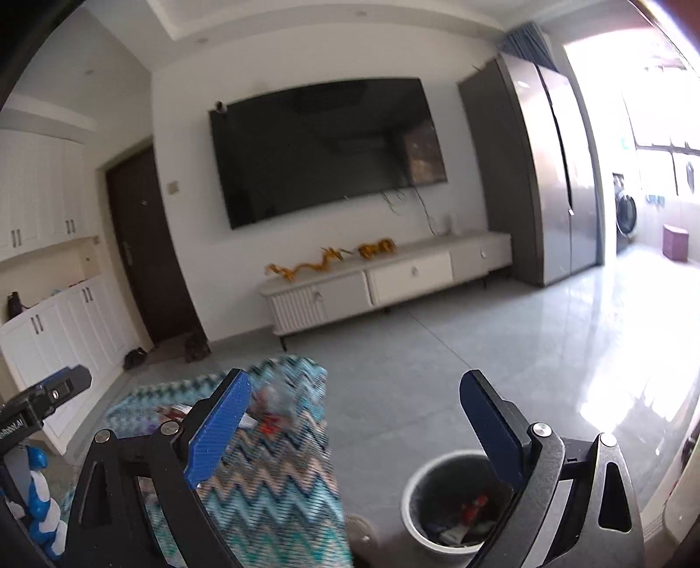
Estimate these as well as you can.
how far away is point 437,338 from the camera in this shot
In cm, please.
143

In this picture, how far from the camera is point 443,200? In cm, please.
191

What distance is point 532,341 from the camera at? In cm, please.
115

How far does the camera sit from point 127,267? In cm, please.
204

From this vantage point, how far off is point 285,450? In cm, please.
36

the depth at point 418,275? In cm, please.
172

